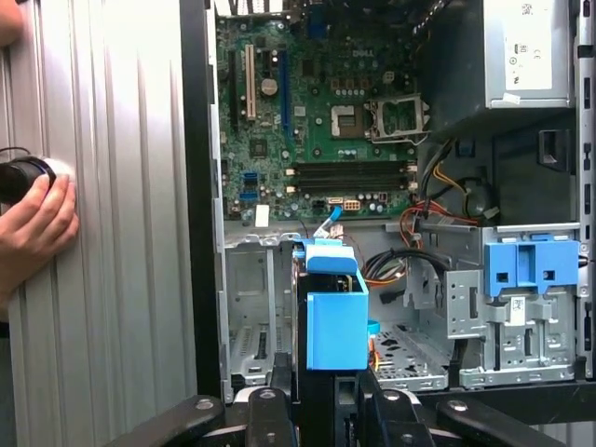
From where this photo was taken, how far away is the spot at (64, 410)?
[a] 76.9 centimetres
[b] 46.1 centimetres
b
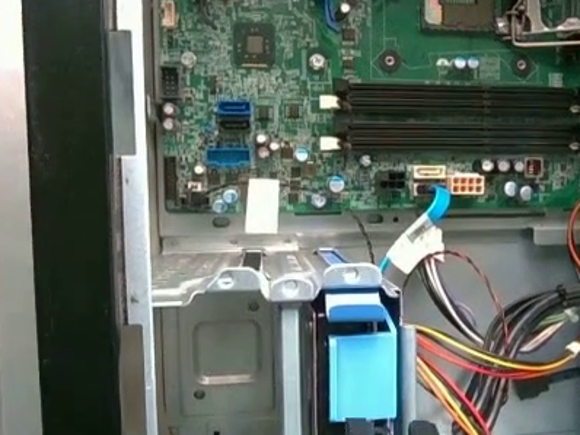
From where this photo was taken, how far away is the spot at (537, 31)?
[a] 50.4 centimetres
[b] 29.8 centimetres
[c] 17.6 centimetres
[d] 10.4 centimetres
b
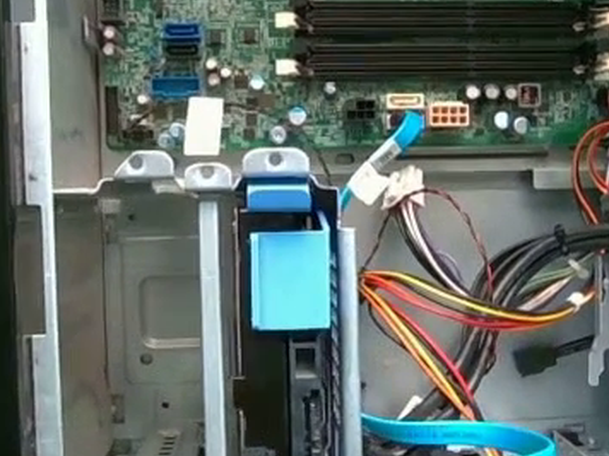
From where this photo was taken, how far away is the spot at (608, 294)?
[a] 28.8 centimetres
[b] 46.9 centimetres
a
